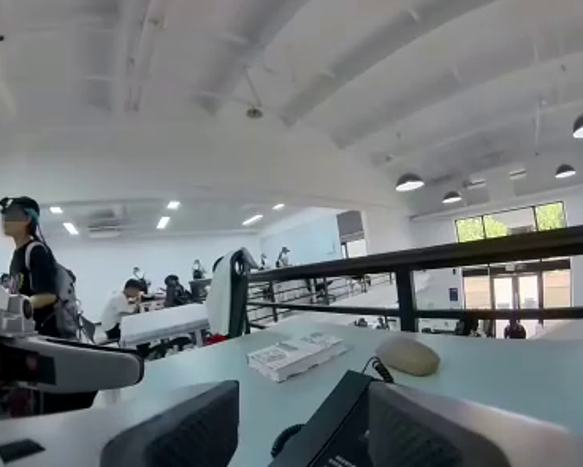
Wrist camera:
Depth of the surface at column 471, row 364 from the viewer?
Approximately 39.9 cm.
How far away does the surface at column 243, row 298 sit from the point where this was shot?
123.9 cm, roughly.
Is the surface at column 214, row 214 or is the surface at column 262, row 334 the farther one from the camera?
The surface at column 214, row 214 is deeper.
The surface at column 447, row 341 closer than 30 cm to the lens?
Nope
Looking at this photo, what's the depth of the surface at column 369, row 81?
Estimated at 355.1 cm.
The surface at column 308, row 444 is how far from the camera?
Somewhere near 22.2 cm.
